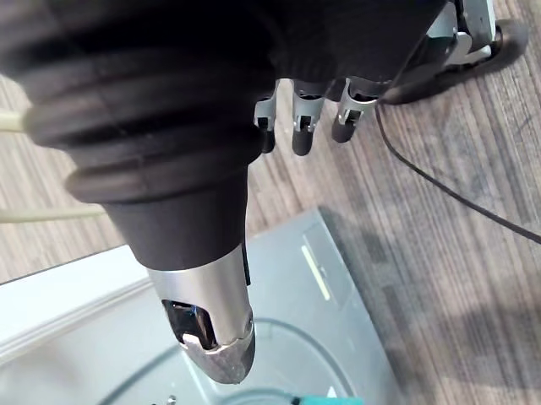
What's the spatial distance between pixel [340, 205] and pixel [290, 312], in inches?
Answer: 9.9 inches
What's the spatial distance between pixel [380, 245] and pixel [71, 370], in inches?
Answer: 18.4 inches
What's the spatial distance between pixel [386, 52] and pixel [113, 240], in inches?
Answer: 42.1 inches
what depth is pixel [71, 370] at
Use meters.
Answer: 0.152 meters
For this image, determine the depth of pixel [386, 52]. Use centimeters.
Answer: 7.1 centimeters
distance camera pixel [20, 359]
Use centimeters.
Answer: 14.0 centimeters
